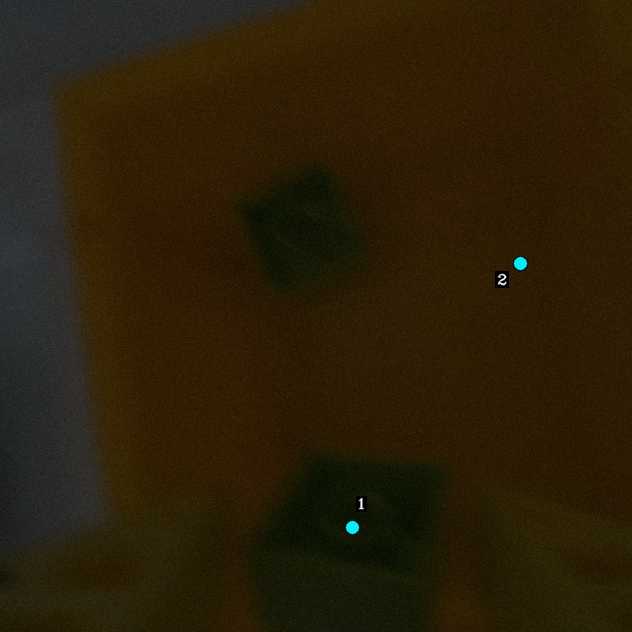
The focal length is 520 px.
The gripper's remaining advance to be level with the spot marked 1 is 0.3 inches.
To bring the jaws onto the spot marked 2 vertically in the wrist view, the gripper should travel 0.7 inches up.
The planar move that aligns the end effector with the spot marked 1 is 0.0 inches to the right and 0.5 inches down.
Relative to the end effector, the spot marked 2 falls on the right.
